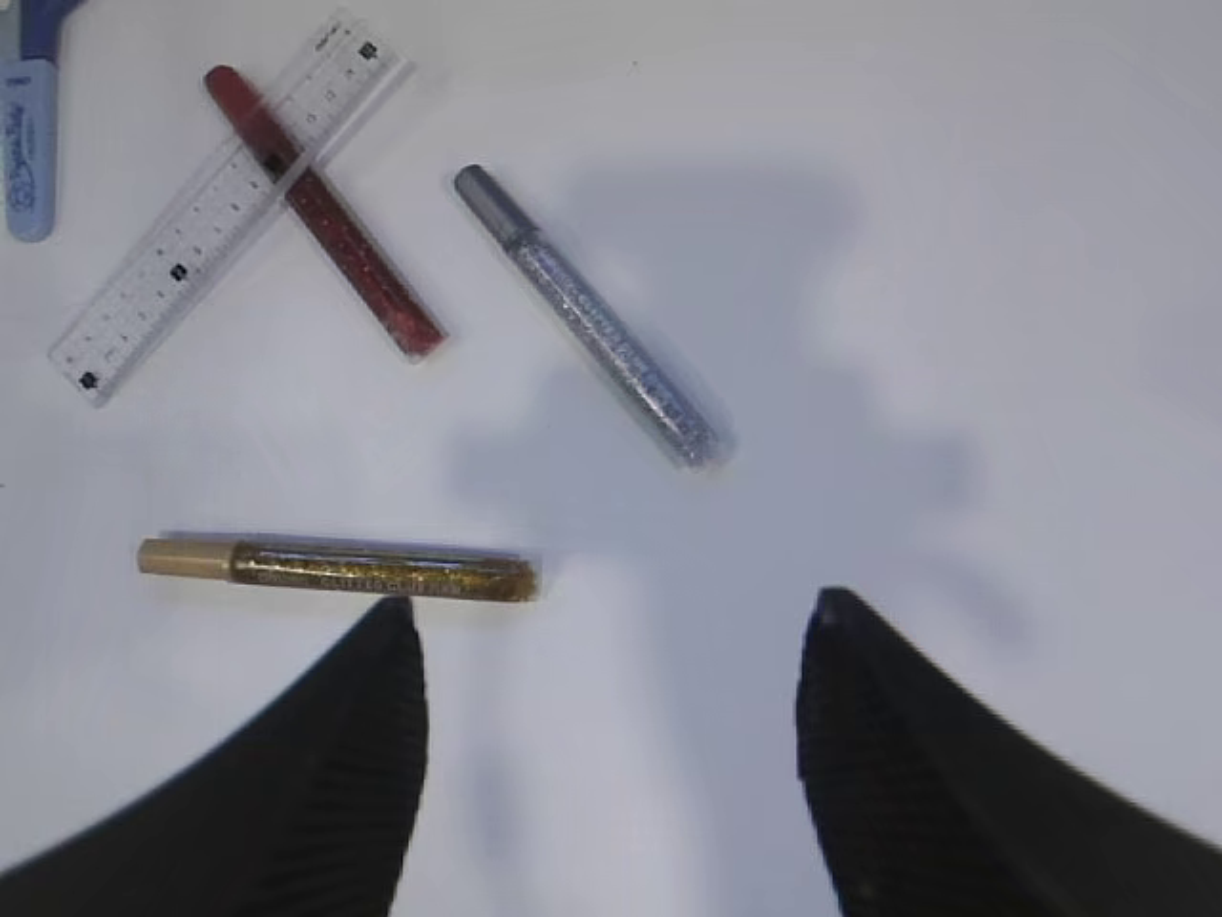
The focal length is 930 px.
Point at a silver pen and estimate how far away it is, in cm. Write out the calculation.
Pixel: (594, 318)
Edges: (461, 170), (711, 463)
Size in the image = √((711 - 461)² + (463 - 170)²) = 385 px
Actual size ≈ 13.0 cm
Distance from the camera = focal length · actual size / size in the image = 930 · 13.0 / 385 = 31.4 cm
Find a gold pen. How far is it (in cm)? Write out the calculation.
Pixel: (337, 568)
Edges: (138, 550), (536, 579)
Size in the image = √((536 - 138)² + (579 - 550)²) = 399 px
Actual size ≈ 13.0 cm
Distance from the camera = focal length · actual size / size in the image = 930 · 13.0 / 399 = 30.3 cm
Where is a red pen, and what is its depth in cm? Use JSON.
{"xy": [325, 213], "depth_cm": 32.0}
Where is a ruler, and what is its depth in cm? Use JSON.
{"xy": [230, 201], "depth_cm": 32.7}
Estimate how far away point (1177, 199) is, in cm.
30.5
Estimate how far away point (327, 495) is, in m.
0.315
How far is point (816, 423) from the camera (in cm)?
30.4
